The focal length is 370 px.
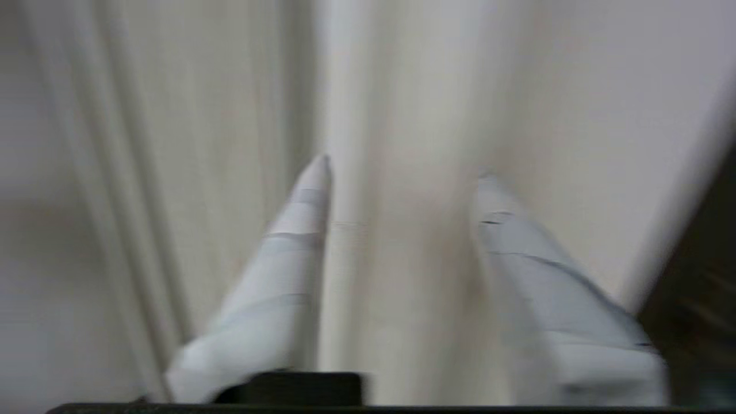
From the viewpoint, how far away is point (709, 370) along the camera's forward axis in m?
0.441
